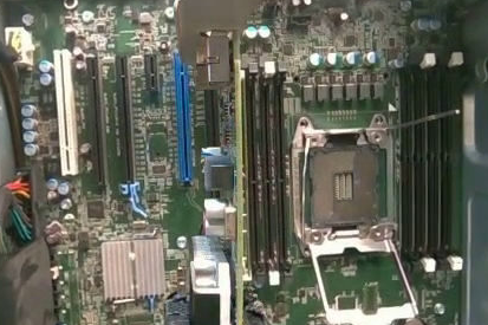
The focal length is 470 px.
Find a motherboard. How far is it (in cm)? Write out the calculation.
Pixel: (342, 63)
Opposite edges: (44, 169), (459, 160)
Span in the image = √((459 − 44)² + (169 − 160)²) = 415 px
True span ≈ 30.5 cm
Depth = focal length × true span ÷ span in the image = 470 × 30.5 ÷ 415 = 34.5 cm
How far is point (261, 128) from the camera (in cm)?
33.5
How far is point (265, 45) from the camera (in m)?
0.333
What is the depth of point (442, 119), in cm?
34.1
